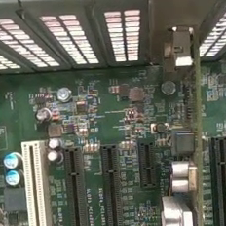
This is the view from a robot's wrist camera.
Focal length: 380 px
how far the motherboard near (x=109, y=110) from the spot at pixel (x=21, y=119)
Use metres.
0.049 meters.
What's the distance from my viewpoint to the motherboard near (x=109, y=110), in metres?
0.219 meters.
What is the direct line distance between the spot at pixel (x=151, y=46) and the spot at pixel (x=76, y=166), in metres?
0.083 meters.
